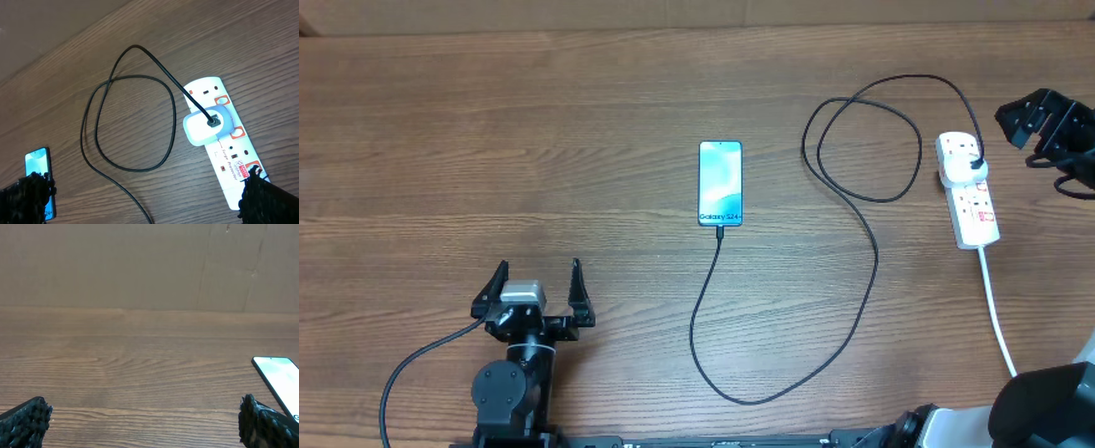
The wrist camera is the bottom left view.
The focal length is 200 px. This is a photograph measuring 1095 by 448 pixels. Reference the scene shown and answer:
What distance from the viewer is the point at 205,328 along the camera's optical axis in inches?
20.64

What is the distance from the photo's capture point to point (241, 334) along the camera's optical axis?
0.504 metres

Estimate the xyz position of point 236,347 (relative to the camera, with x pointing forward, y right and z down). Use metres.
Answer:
(0.452, 0.195, 0.026)

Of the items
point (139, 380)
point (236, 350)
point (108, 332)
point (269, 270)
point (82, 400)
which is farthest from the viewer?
point (269, 270)

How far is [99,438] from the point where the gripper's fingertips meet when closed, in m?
0.198

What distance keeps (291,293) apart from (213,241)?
29.3 cm

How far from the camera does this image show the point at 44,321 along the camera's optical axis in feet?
1.755

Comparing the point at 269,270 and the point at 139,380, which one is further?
the point at 269,270

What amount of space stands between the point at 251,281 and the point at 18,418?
64.9cm

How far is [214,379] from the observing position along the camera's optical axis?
36.0 cm

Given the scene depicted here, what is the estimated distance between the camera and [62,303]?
622 millimetres

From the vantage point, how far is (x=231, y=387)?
1.125 ft

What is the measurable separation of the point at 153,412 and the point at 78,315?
384 mm

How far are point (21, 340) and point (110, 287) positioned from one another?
274mm

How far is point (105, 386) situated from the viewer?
0.336m

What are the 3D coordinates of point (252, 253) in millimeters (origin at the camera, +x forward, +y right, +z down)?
(553, 282, -224)

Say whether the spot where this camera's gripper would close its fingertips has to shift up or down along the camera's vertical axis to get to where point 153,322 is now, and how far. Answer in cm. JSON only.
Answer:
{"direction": "up", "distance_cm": 7.0}

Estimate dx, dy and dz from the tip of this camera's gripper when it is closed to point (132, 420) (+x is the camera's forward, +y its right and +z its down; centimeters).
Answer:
(18.6, -2.1, 8.4)

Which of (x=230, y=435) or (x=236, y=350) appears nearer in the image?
(x=230, y=435)

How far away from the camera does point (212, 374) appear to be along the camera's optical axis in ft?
1.214

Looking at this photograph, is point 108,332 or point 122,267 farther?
point 122,267

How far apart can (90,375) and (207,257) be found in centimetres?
43.8

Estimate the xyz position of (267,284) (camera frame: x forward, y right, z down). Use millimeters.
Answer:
(593, 346, -152)

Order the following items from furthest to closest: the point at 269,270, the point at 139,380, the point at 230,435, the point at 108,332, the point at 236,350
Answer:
the point at 269,270 → the point at 108,332 → the point at 236,350 → the point at 139,380 → the point at 230,435

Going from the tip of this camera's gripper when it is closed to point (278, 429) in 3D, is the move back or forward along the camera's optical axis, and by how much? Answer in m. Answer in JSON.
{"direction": "back", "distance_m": 0.024}

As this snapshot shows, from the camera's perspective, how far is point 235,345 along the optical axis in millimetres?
460

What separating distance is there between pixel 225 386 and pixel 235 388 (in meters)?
0.016
